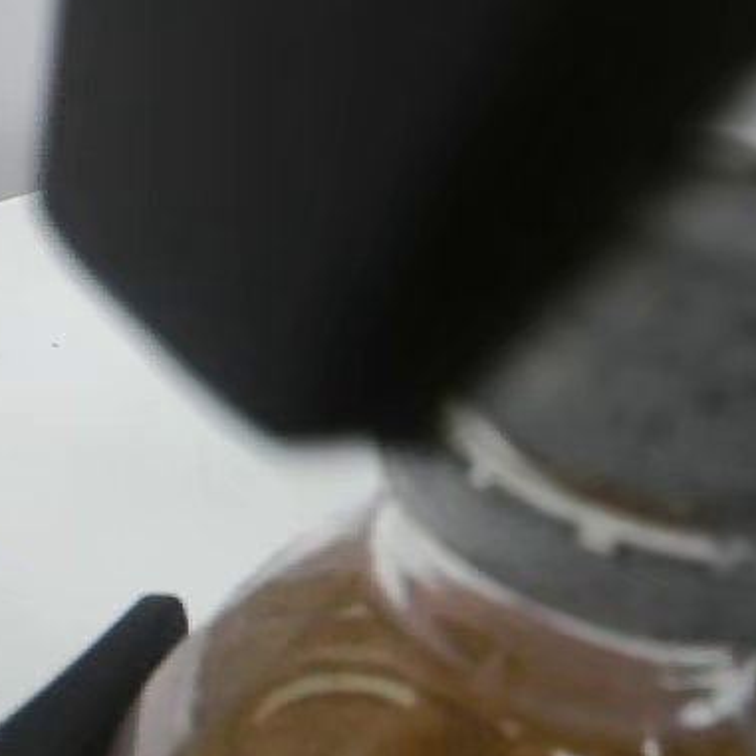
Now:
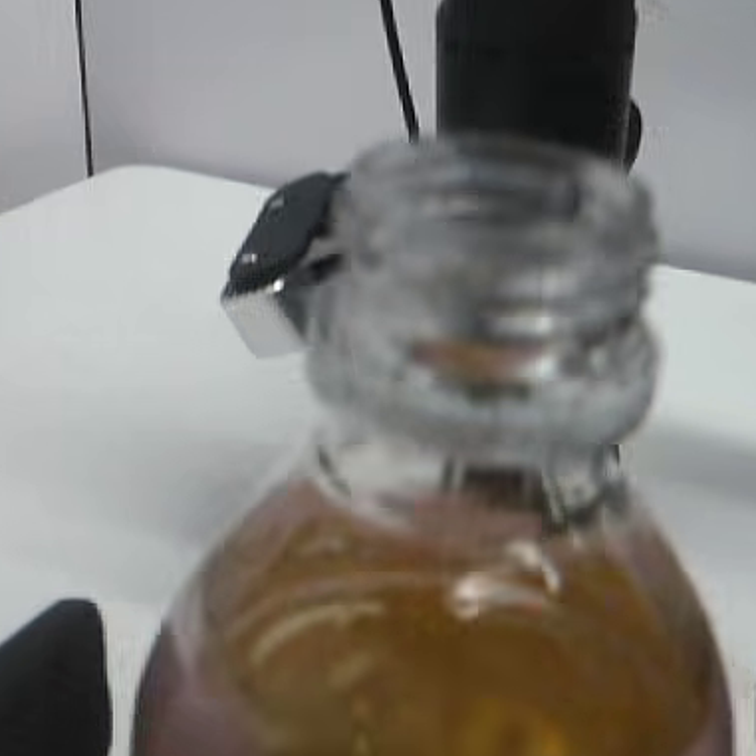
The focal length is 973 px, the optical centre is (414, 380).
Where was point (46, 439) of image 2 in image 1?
[19, 434]
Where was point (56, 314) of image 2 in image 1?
[46, 306]
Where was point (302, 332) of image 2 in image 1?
moved
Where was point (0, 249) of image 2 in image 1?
out of view
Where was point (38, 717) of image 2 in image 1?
on the gripper
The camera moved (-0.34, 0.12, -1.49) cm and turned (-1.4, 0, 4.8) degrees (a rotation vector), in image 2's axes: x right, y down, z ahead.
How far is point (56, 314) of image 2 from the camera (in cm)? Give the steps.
Same point in image 1: (46, 306)
Lens distortion: small
Corrected for the turn = (46, 306) rotated by (1.4, 0, -4.8) degrees = (39, 313)
Disparity in x = 39 - 56 = -17 px
Pixels from centre = 39 - 414 = -375 px
Depth = (focal length * move right - pixels from centre * move ahead) / disparity = (973 * (-0.34) - (-375) * (-1.49)) / (-17) = (-330.82 - 558.75) / (-17) = -889.57 / (-17) = 52.3 cm
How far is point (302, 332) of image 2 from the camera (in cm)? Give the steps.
Same point in image 1: it moved, so can't triangulate
Depth ≈ 28.6 cm
